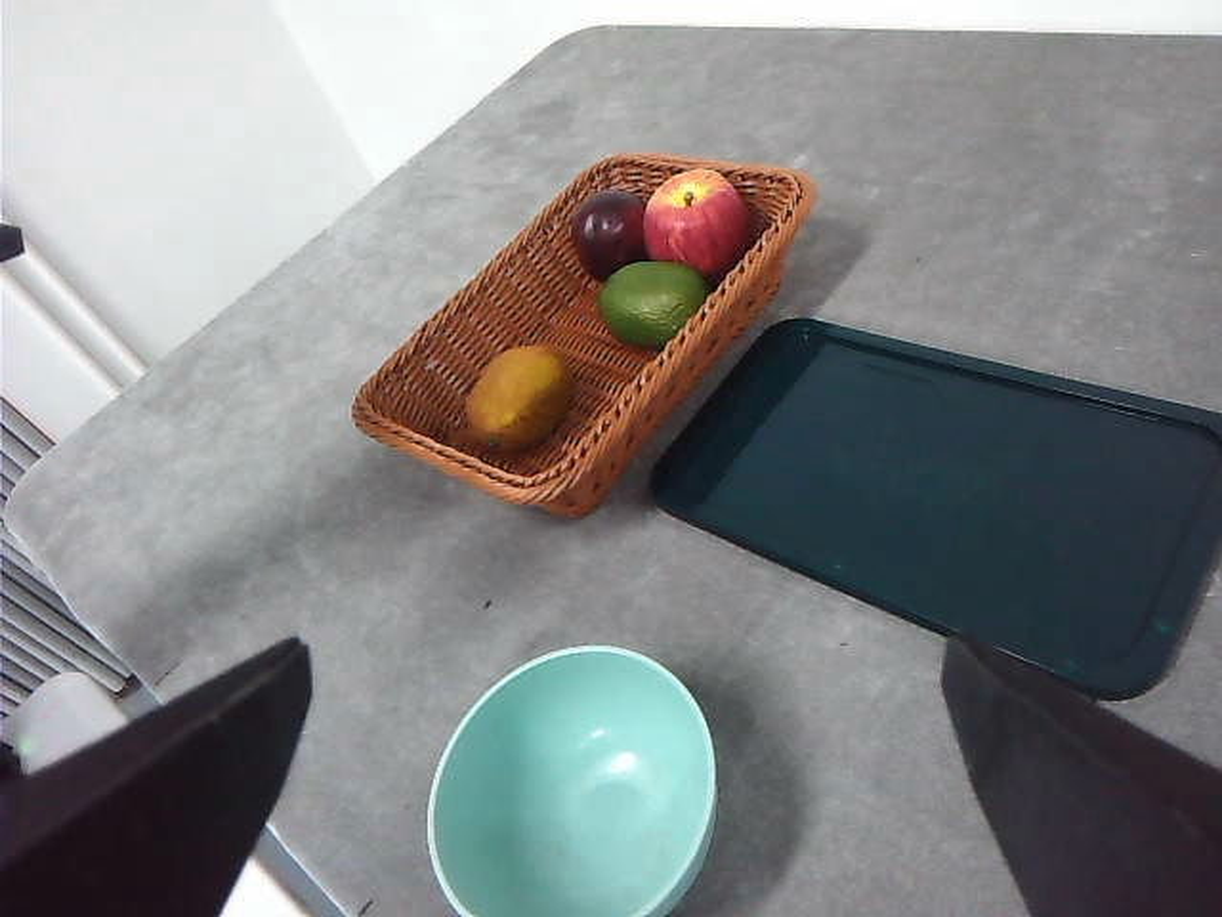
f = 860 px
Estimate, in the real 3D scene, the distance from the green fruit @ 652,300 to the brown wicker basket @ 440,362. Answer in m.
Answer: 0.154m
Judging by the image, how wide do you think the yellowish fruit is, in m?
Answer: 0.059m
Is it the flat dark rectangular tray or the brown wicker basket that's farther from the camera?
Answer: The brown wicker basket
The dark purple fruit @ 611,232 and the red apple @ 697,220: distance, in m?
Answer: 0.066m
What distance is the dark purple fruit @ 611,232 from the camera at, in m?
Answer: 0.574m
